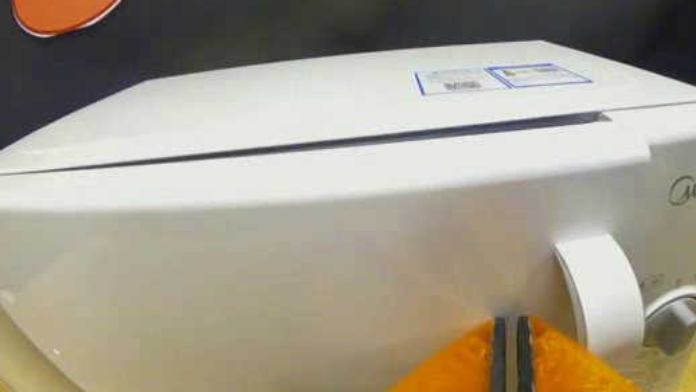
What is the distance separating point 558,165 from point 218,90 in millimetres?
202

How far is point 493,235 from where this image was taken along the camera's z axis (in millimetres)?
124

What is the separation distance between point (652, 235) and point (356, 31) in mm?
436

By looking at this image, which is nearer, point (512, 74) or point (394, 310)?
point (394, 310)

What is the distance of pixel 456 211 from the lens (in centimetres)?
12.0

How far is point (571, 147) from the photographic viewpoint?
11.6 cm

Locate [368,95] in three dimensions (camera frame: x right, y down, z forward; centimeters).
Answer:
(0.8, -4.9, 18.6)

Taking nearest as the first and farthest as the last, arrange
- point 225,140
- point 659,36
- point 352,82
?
1. point 225,140
2. point 352,82
3. point 659,36

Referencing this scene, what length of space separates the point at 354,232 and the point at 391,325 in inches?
1.72

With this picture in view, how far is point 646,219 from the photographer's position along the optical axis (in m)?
0.12

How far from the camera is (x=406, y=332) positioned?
14.4cm

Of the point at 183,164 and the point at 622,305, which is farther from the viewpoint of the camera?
the point at 183,164

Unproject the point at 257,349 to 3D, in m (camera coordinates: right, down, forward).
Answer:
(-0.039, 0.064, 0.152)

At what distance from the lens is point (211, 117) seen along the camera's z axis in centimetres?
18.9

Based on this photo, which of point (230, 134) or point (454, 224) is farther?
point (230, 134)

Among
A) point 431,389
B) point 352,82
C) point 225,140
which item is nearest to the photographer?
point 431,389

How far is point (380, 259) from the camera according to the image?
0.423ft

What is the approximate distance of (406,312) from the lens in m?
0.14

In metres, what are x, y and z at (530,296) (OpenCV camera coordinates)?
(0.060, 0.041, 0.137)

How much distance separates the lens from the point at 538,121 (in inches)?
5.23

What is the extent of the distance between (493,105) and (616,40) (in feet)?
1.47

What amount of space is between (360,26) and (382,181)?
41.8cm

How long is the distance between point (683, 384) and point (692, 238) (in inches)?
7.53
